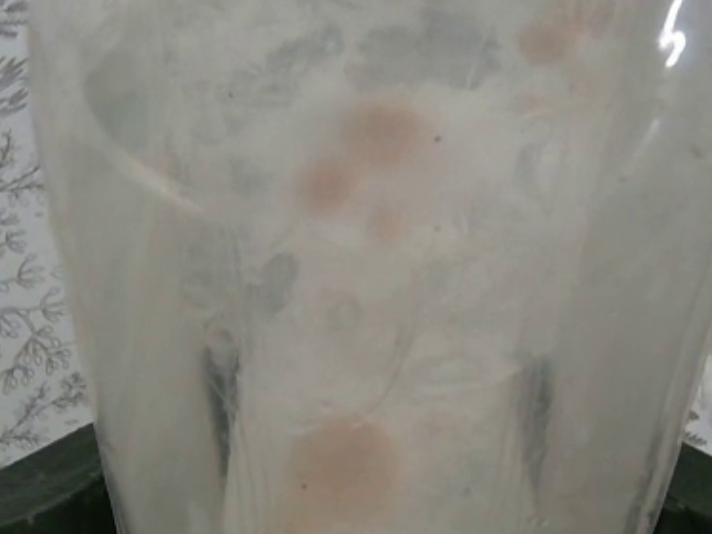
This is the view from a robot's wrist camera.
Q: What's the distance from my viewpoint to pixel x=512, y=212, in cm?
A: 28.1 cm
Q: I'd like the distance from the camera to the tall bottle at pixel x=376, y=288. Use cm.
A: 29.3 cm
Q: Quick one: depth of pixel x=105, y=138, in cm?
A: 33.1 cm
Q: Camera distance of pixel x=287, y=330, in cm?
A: 30.6 cm
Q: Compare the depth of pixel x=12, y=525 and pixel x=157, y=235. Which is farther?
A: pixel x=157, y=235
